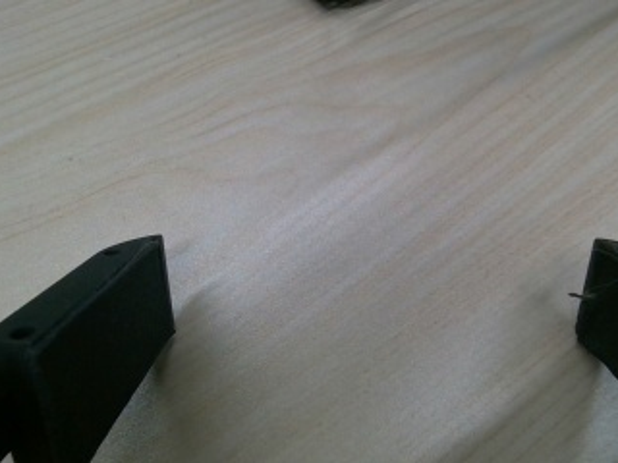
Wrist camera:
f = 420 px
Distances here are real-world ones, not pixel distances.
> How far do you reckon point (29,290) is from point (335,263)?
7.6 centimeters
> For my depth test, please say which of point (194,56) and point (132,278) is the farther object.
point (194,56)
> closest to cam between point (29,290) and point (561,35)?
point (29,290)
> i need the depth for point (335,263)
10.6 centimeters
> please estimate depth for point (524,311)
9.8 centimeters
